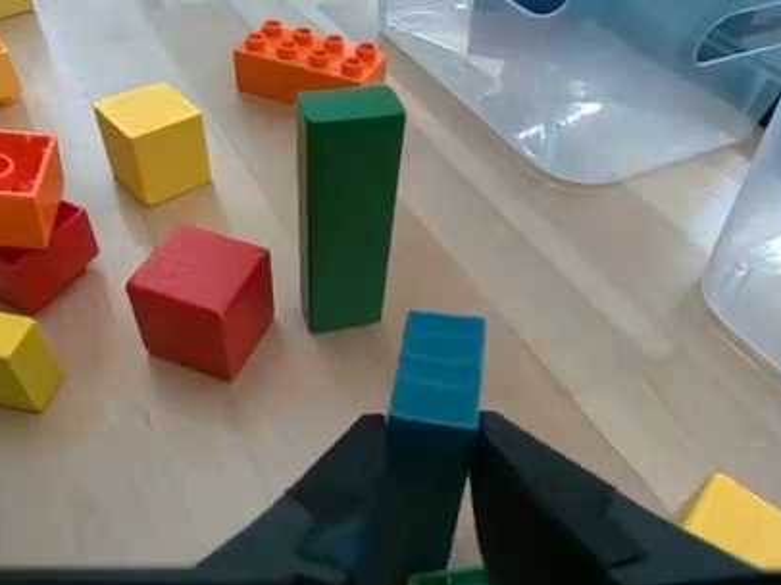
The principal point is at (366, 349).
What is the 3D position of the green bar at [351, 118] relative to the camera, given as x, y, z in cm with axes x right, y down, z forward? -0.4, -5.4, 14.6
